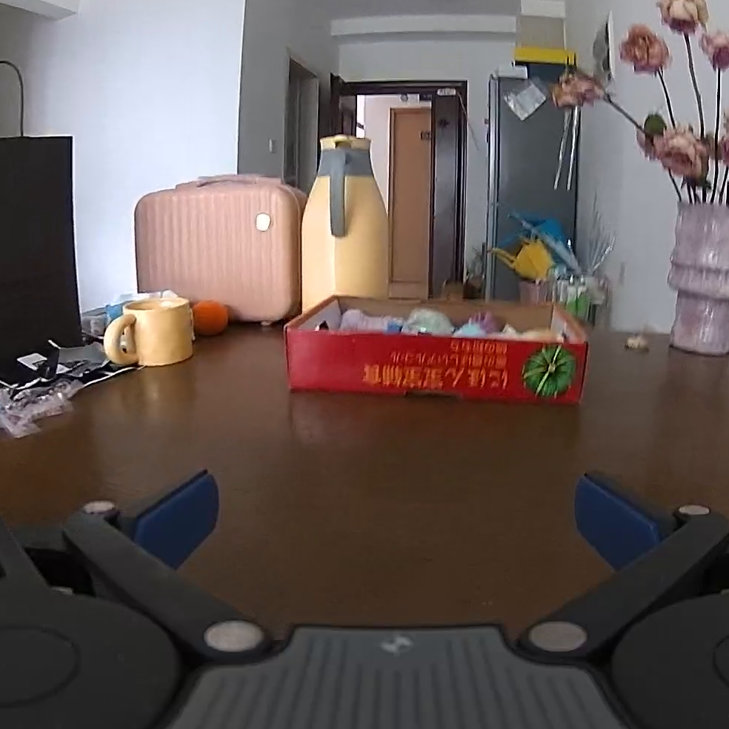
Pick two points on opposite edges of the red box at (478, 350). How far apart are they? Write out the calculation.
Physical span: about 32.3 cm
Opposite edges: (285, 340), (586, 356)
Span in pixels = sqrt((586 - 285)^2 + (356 - 340)^2) = 301 px
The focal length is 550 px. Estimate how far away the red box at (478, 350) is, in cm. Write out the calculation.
Distance = focal length * physical span / span in pixels = 550 * 32.3 / 301 = 59.0 cm
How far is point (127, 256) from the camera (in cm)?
318.4
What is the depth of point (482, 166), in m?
4.660
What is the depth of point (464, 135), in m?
4.806
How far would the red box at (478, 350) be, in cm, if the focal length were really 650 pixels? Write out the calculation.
Distance = focal length * physical span / span in pixels = 650 * 32.3 / 301 = 69.8 cm
